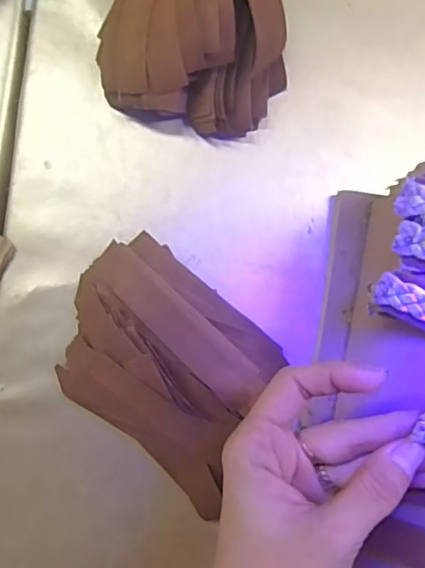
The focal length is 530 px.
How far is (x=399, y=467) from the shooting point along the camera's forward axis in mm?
210

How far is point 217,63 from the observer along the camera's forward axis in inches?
11.81

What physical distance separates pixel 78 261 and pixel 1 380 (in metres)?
0.09

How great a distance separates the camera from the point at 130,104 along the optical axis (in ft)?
1.03

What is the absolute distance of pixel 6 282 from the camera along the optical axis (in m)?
0.32

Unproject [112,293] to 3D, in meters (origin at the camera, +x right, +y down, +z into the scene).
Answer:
(-0.059, 0.009, 0.300)

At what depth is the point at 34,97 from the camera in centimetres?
32.8

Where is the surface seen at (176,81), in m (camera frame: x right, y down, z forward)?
(-0.022, -0.103, 0.301)

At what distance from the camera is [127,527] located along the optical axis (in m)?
0.31

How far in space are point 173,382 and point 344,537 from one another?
5.01 inches

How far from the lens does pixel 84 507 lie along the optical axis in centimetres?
31.2

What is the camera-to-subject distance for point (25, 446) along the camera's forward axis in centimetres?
31.0

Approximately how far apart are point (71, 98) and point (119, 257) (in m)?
0.10

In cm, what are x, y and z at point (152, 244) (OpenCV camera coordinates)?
(-3.7, -1.9, 31.2)

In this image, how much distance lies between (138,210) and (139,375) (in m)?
0.10

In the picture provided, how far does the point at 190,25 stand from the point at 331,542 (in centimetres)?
25.2

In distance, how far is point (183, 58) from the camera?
0.968 feet
